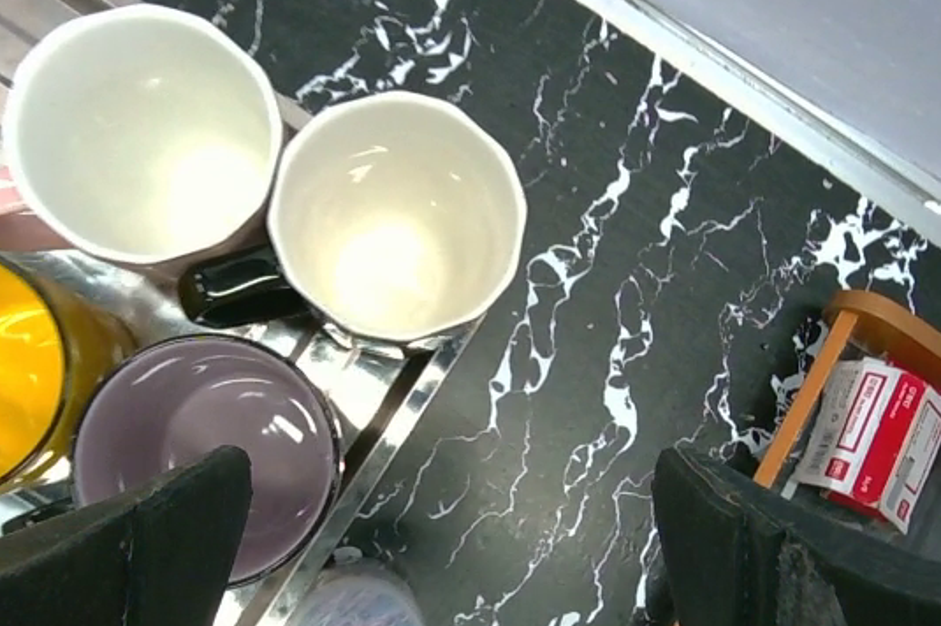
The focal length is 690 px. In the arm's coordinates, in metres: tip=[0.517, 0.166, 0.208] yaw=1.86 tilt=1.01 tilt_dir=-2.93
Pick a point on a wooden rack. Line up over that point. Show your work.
Wooden rack: at (808, 391)
Where the gripper would land: (415, 463)
Gap right in the image ≈ 0.189 m
Gap up in the image ≈ 0.033 m
Image right, in the arm's axes = (cos(yaw), sin(yaw)) = (cos(1.86), sin(1.86)) = (-0.285, 0.958)
Image up, in the arm's axes = (-sin(yaw), cos(yaw)) = (-0.958, -0.285)
Move = gap right × image right + gap up × image up = 0.189 × (-0.285, 0.958) + 0.033 × (-0.958, -0.285) = (-0.085, 0.172) m
Target = tip + move = (0.517, 0.166) + (-0.085, 0.172) = (0.432, 0.338) m
Distance to move = √((-0.085)² + 0.172²) = 0.192 m
Lined up before the move (within 0.02 m)? 0.192 ≥ 0.02, so no
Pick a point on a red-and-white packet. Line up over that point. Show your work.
Red-and-white packet: at (875, 431)
Where the gripper would land: (415, 463)
Gap right in the image ≈ 0.218 m
Gap up in the image ≈ 0.013 m
Image right, in the arm's axes = (cos(yaw), sin(yaw)) = (cos(1.86), sin(1.86)) = (-0.285, 0.958)
Image up, in the arm's axes = (-sin(yaw), cos(yaw)) = (-0.958, -0.285)
Move = gap right × image right + gap up × image up = 0.218 × (-0.285, 0.958) + 0.013 × (-0.958, -0.285) = (-0.075, 0.205) m
Target = tip + move = (0.517, 0.166) + (-0.075, 0.205) = (0.442, 0.371) m
Distance to move = √((-0.075)² + 0.205²) = 0.218 m
Lined up before the move (within 0.02 m)? 0.218 ≥ 0.02, so no
